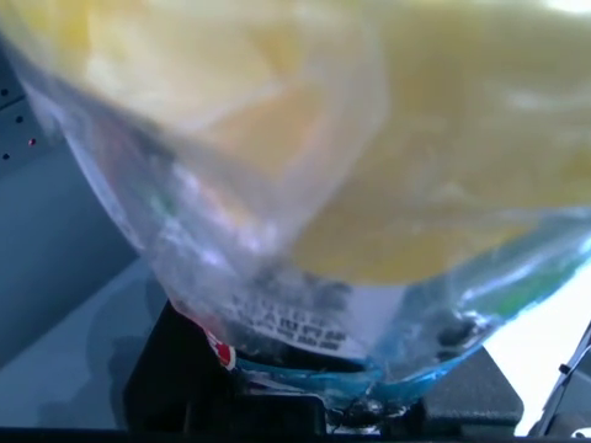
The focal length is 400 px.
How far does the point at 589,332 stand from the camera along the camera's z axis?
422mm

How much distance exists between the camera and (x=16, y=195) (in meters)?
0.301

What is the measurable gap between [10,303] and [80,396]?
8.4 centimetres

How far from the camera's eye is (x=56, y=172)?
32.1 cm

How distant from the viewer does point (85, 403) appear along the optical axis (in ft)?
0.722

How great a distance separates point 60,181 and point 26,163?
0.039m

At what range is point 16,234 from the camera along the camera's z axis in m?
0.280

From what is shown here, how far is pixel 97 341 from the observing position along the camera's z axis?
0.794 feet

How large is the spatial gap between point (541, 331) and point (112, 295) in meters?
0.419

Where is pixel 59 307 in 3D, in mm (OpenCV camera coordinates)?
(-156, 57, 252)

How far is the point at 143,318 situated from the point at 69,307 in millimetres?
50

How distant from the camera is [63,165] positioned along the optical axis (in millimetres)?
326

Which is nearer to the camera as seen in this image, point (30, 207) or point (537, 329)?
point (30, 207)

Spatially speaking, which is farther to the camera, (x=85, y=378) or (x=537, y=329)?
(x=537, y=329)

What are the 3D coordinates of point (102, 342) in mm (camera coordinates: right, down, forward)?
(-121, 76, 242)

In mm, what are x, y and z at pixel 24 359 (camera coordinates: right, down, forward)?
(-165, 84, 229)

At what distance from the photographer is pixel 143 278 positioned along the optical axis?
0.895ft

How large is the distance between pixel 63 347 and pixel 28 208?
0.123m

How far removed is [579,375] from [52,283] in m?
0.472

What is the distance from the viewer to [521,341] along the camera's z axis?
0.421 m
